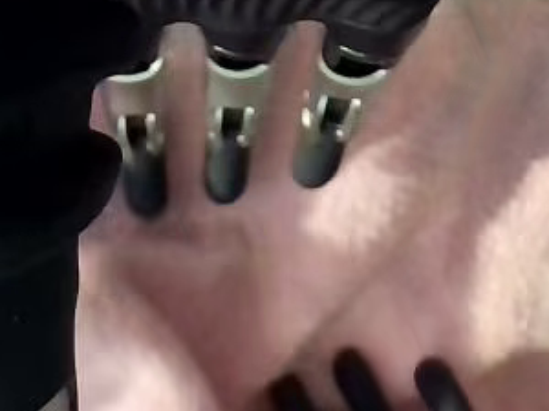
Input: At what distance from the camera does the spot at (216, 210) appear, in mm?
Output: Roughly 186 mm from the viewpoint.
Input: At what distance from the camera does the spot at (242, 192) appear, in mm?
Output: Roughly 182 mm from the viewpoint.
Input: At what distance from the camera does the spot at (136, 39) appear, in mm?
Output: Roughly 62 mm from the viewpoint.
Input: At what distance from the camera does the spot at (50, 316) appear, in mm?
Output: Roughly 65 mm from the viewpoint.
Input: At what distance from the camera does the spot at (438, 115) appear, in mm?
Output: Roughly 178 mm from the viewpoint.
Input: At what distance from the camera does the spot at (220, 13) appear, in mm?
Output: Roughly 83 mm from the viewpoint.
